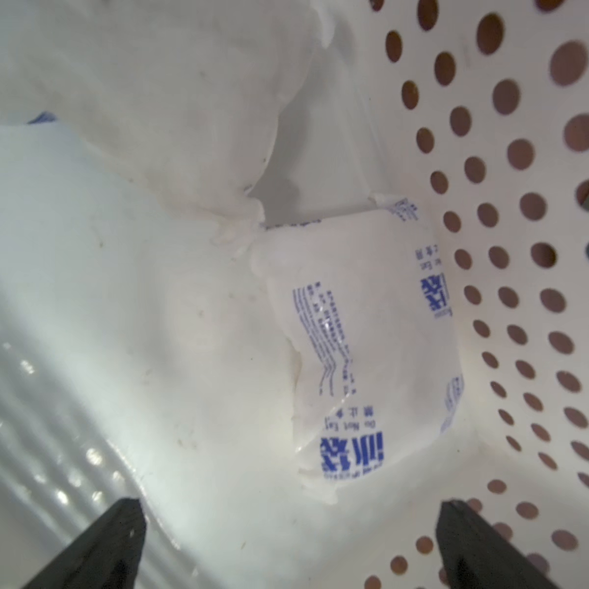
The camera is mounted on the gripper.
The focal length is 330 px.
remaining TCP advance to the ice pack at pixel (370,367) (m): 0.034
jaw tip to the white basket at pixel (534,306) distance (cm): 10.1
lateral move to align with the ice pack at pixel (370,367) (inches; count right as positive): 1.1
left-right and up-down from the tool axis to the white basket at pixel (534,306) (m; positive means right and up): [0.083, 0.041]
